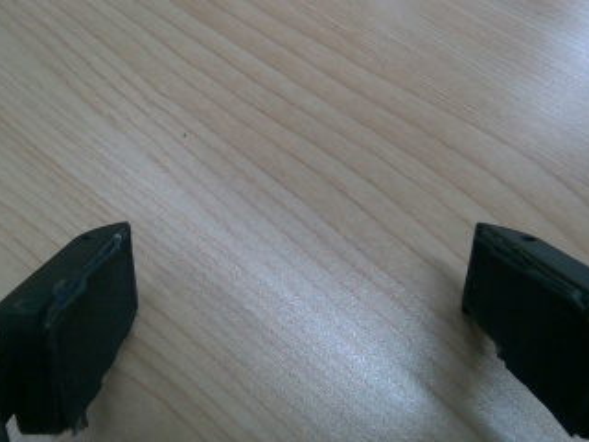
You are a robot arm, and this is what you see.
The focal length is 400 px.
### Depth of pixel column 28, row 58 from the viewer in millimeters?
138mm

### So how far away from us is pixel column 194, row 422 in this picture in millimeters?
87mm

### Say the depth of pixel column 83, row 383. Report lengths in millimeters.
64mm

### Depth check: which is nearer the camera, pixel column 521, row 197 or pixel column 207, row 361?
pixel column 207, row 361

